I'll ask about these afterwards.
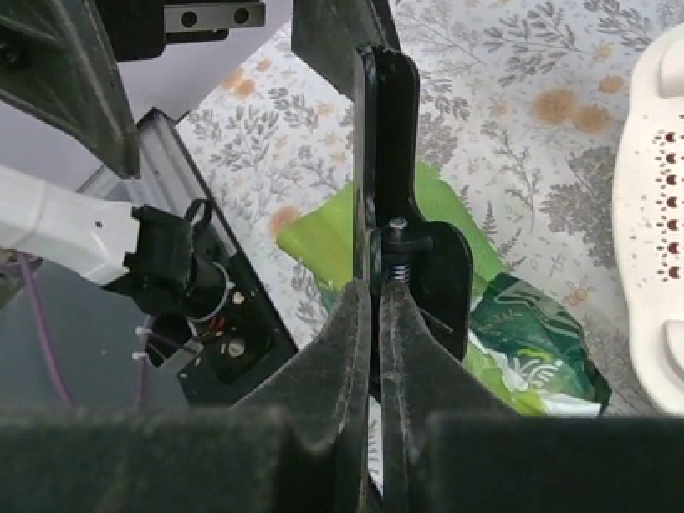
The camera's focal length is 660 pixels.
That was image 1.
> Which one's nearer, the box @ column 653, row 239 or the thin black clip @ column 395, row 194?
the thin black clip
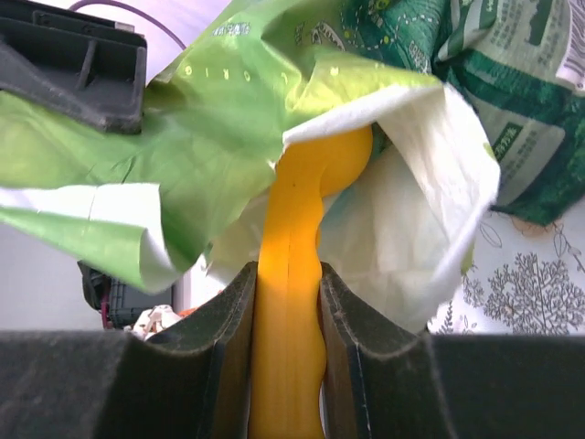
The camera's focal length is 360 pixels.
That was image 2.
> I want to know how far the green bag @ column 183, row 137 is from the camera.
0.130 m
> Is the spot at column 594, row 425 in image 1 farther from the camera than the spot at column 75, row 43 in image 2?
no
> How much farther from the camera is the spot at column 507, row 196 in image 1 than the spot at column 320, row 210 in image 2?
0.454 m
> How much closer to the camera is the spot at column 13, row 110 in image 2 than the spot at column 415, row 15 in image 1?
0.589 m
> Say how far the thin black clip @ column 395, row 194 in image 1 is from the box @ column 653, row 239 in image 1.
0.313 m
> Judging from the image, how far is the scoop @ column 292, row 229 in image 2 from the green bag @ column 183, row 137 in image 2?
0.052 m
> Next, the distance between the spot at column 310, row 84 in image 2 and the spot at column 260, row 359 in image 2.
0.090 m
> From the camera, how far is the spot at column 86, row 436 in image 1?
0.036 m
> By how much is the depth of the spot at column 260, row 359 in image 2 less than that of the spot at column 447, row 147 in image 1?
0.544 m
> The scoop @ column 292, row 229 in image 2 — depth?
0.132 m
